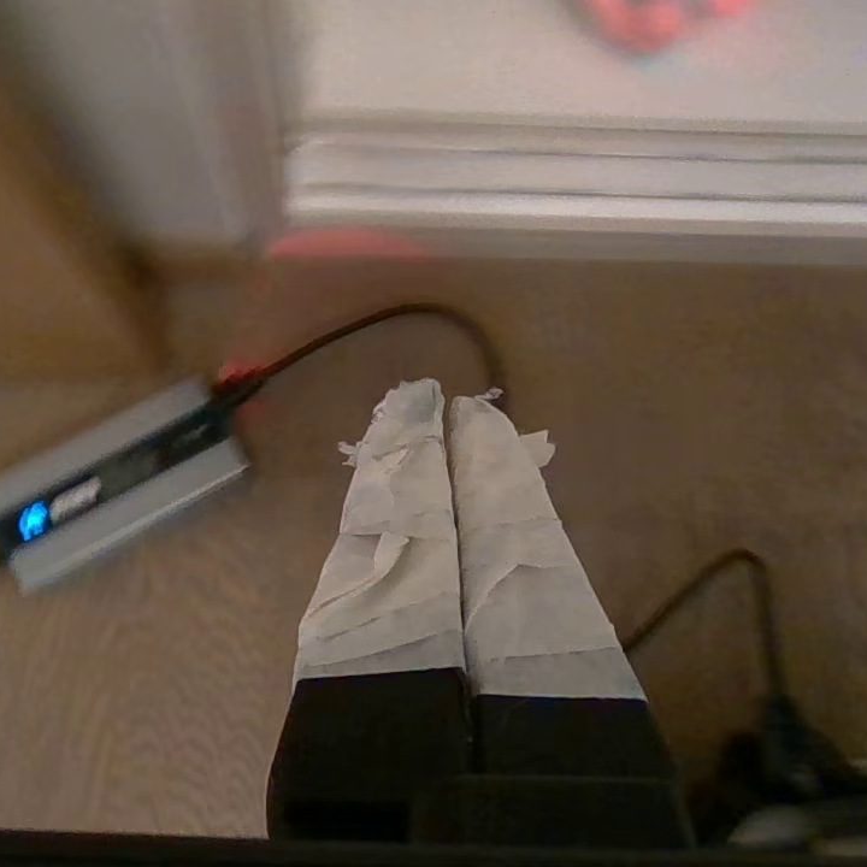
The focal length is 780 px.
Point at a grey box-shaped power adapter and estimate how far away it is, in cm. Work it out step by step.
Location: (145, 465)
Edge pixels: (87, 431), (141, 533)
Span in the image = √((141 - 87)² + (533 - 431)²) = 115 px
True span ≈ 10.3 cm
Distance from the camera = focal length · true span / span in the image = 780 · 10.3 / 115 = 69.9 cm
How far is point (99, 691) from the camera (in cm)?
68.2
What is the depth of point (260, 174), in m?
0.635
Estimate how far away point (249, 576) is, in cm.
70.6
